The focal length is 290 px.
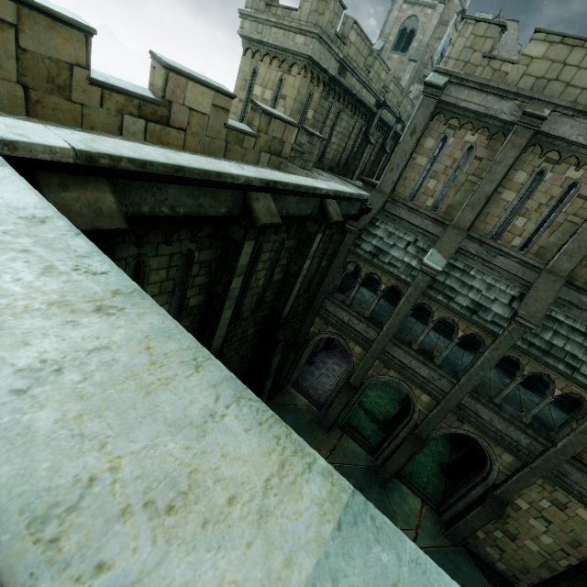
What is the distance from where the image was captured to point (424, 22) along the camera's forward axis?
27.6m

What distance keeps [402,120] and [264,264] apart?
59.3ft

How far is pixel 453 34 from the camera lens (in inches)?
1143

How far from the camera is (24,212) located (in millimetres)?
1796

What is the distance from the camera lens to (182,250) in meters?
5.61

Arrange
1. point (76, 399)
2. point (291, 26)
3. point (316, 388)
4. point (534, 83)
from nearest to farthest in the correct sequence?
1. point (76, 399)
2. point (534, 83)
3. point (291, 26)
4. point (316, 388)

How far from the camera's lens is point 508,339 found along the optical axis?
952 cm

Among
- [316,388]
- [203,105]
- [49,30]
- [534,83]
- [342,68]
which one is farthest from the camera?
[316,388]

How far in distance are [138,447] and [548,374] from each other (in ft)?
40.6

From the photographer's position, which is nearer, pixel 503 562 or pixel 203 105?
pixel 203 105

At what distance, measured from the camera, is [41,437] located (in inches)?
33.9

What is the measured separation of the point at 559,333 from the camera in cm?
935

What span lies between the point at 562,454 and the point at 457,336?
183 inches

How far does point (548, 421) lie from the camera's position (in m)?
12.6

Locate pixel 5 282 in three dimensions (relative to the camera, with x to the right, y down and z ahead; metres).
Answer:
(-1.27, -0.05, 1.29)

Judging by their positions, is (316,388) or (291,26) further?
(316,388)

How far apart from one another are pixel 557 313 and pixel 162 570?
1256 centimetres

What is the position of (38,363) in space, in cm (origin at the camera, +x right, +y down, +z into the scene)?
(-90, 25, 104)

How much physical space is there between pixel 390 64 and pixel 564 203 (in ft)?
95.2

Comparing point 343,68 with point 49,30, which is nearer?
point 49,30

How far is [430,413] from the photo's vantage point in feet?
37.6

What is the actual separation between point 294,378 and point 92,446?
50.2 ft

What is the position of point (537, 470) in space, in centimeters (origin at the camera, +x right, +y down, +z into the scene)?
(822, 597, 988)
